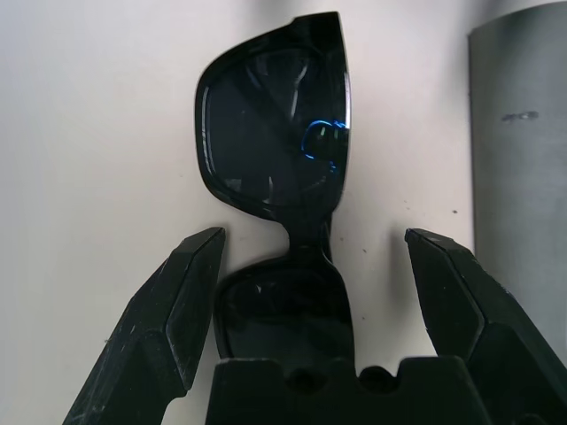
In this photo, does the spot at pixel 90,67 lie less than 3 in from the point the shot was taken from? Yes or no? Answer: No
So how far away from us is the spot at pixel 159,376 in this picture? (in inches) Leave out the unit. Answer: 3.2
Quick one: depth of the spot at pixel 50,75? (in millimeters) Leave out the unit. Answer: 111
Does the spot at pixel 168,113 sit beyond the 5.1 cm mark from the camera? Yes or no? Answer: Yes
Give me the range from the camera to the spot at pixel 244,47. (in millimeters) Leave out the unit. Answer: 119
